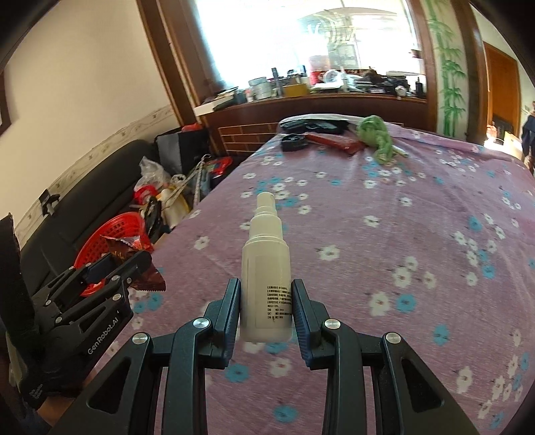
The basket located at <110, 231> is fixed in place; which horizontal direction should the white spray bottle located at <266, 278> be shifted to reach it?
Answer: Left.
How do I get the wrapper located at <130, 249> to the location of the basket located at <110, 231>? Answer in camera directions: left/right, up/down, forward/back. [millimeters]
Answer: Left 230 millimetres, up 17 millimetres and forward 216 millimetres.
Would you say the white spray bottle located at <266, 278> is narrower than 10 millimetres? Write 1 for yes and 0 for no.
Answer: 0
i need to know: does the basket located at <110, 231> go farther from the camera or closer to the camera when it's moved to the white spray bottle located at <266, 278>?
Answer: Closer.
